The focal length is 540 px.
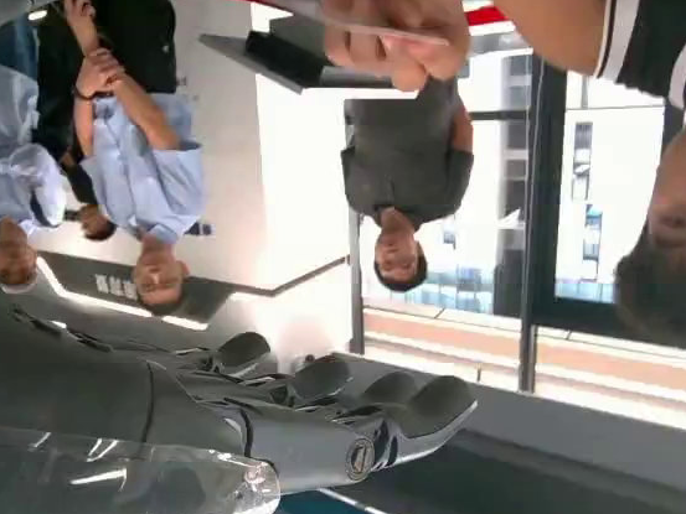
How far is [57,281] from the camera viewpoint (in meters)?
5.031

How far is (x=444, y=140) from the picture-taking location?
78.24 inches

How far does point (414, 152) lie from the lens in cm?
196.9

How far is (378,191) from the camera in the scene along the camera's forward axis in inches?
82.00

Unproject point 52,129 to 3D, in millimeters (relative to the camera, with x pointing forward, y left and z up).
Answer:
(2056, 1142, 504)

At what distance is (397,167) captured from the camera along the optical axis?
2005 millimetres

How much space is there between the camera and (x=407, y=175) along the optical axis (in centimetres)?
201.3

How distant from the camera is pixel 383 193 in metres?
2.083

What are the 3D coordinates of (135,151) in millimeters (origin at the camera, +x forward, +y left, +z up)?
(1684, 662, 338)

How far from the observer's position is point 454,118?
201.2 centimetres

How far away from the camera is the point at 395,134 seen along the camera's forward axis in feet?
6.353
